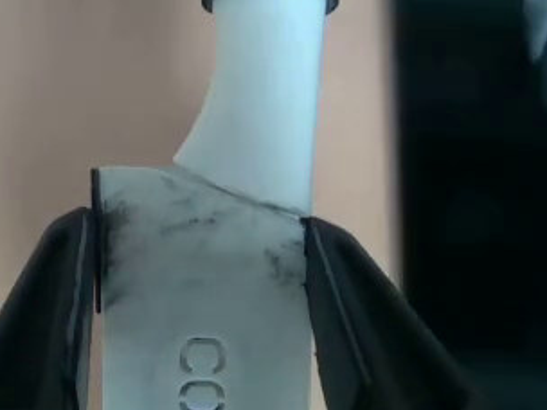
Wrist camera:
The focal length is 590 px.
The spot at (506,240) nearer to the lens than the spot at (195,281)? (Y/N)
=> N
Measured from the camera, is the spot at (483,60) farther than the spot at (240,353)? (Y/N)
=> Y
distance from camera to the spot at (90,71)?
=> 11.4 inches
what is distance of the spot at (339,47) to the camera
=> 12.8 inches
